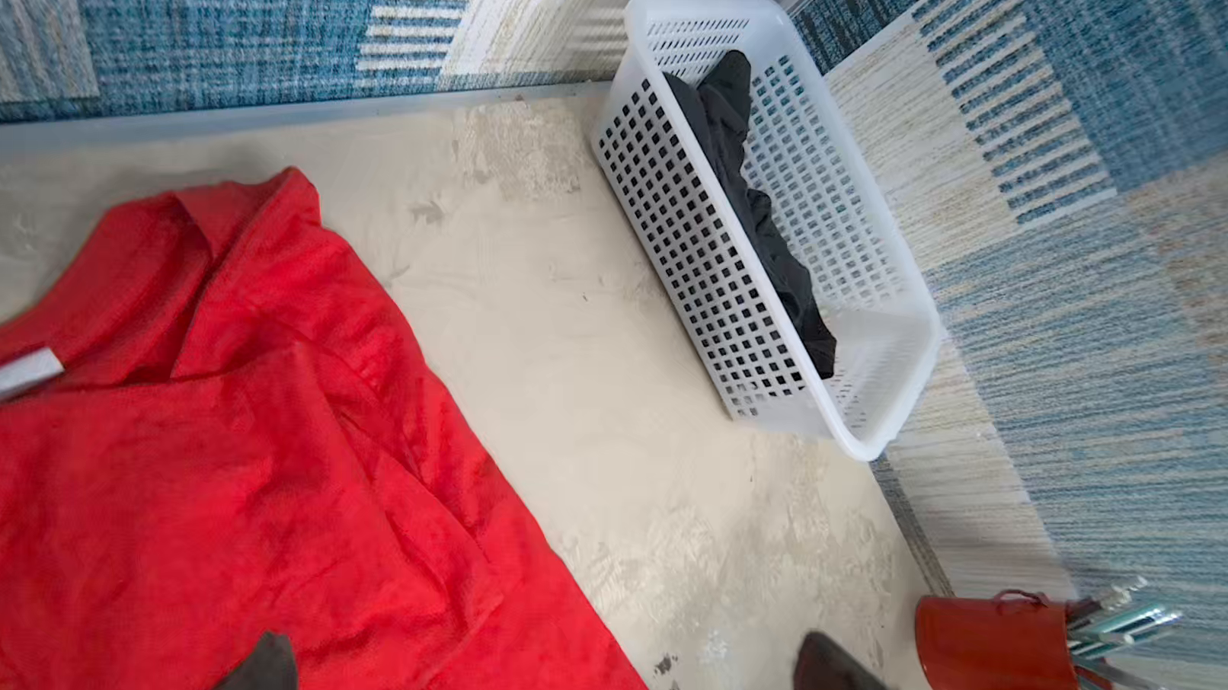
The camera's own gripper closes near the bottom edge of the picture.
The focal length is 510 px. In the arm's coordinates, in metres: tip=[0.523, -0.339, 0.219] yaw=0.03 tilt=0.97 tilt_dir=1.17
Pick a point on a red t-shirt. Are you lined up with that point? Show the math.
Red t-shirt: pixel (246, 477)
Where the gripper would land, going straight down: (337, 615)
Error right in the picture ~ -0.048 m
Error up in the picture ~ 0.056 m
Picture right, in the arm's axes = (cos(yaw), sin(yaw)) = (cos(0.03), sin(0.03)) = (1.000, 0.030)
Picture up, in the arm's axes = (-sin(yaw), cos(yaw)) = (-0.030, 1.000)
Move = error right * picture right + error up * picture up = -0.048 * (1.000, 0.030) + 0.056 * (-0.030, 1.000) = (-0.050, 0.055) m
Goal = tip + move = (0.523, -0.339) + (-0.050, 0.055) = (0.473, -0.284) m
Distance to move = sqrt((-0.050)**2 + 0.055**2) = 0.074 m
Lined up (within 0.02 m)? 0.074 >= 0.02, so no
